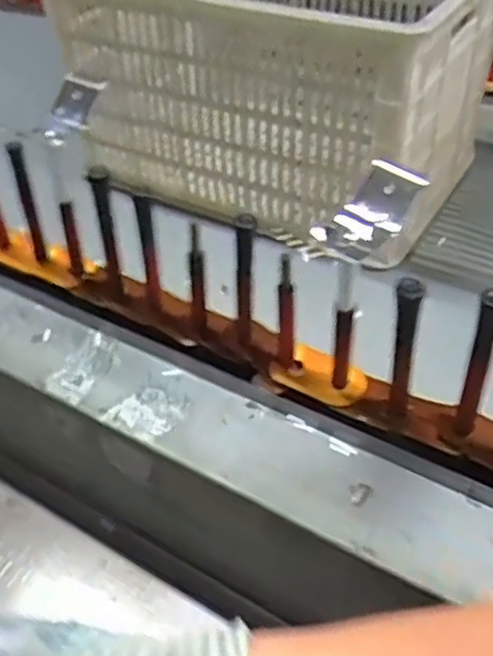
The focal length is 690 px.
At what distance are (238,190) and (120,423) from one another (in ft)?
0.97

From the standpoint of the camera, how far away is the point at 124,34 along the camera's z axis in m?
0.67

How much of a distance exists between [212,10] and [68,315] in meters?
0.32

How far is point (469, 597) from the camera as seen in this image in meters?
0.49

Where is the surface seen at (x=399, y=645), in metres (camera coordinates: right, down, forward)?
(0.079, 0.165, 0.365)

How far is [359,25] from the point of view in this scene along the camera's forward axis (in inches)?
21.23

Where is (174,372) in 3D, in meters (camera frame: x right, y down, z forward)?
(-0.067, 0.041, 0.635)

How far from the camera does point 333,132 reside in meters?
0.64

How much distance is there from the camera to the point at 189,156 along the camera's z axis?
74.5 cm

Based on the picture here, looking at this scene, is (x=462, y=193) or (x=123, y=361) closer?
(x=123, y=361)

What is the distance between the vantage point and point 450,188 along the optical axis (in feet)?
2.73

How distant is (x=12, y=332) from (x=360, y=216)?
1.230 feet

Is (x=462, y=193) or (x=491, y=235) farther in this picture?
(x=462, y=193)

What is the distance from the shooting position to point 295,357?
616 mm

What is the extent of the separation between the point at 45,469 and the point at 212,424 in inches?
9.09

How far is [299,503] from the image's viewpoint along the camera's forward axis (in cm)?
53.5

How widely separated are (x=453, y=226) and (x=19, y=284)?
484 mm

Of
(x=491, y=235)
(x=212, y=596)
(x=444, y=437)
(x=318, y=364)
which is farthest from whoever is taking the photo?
(x=491, y=235)

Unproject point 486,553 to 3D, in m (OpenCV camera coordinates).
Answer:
(0.173, 0.163, 0.504)

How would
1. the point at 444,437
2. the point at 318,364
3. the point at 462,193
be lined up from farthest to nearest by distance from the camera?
the point at 462,193 > the point at 318,364 > the point at 444,437

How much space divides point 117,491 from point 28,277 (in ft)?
0.78

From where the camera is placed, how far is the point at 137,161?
79.2 centimetres
